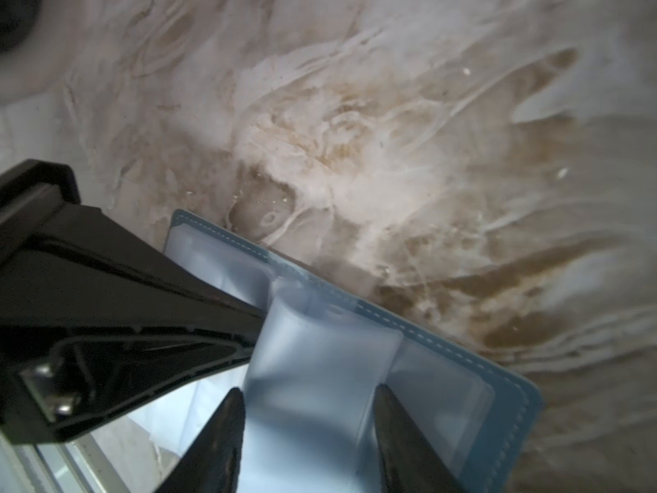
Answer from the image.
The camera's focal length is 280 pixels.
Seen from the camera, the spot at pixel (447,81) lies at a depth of 93 mm.
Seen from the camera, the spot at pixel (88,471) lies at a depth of 171 mm.
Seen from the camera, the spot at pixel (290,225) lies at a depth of 114 mm.
